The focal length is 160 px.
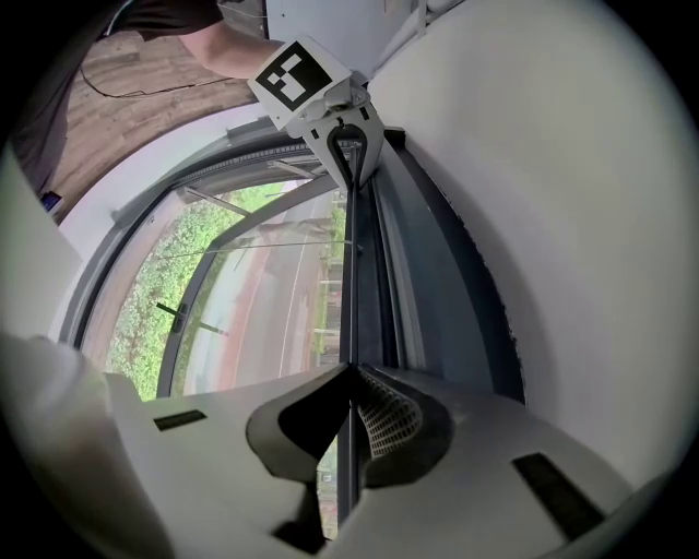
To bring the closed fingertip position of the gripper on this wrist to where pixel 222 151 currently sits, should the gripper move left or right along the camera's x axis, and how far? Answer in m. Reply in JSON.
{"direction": "left", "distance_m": 0.410}

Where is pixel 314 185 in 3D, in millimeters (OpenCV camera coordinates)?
(-117, -309, 463)

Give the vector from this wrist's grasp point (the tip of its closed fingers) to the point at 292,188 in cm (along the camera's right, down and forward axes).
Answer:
(-19.2, -37.3, 38.2)

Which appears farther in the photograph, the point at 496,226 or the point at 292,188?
the point at 292,188

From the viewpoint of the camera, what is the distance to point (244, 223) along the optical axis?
0.57m

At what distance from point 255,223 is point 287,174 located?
0.24 metres

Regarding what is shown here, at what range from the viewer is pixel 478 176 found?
12.5 cm

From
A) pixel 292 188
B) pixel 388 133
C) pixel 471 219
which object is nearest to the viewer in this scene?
pixel 471 219

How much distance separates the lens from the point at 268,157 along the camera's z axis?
0.38 m

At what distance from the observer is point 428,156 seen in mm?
233

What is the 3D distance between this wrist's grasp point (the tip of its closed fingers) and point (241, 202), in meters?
0.71

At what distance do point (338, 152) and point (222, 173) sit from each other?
0.50 m

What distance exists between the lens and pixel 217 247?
0.64 m

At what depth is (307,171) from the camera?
0.44 metres

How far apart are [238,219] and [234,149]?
11.49 inches

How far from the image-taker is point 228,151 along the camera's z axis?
36.2 centimetres

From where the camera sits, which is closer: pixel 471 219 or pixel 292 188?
pixel 471 219

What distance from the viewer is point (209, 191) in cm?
46.9

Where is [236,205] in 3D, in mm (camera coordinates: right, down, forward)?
(-451, -307, 534)

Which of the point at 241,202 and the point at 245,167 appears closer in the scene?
the point at 245,167

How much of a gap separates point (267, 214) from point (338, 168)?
47.4 cm

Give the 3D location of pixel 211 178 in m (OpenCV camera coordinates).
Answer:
(-0.480, -0.362, 0.404)

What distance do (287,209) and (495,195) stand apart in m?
0.58

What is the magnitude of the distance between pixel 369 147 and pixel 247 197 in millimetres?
590

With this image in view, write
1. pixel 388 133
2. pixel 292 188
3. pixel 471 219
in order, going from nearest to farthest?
pixel 471 219 < pixel 388 133 < pixel 292 188

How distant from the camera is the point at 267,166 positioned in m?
0.41
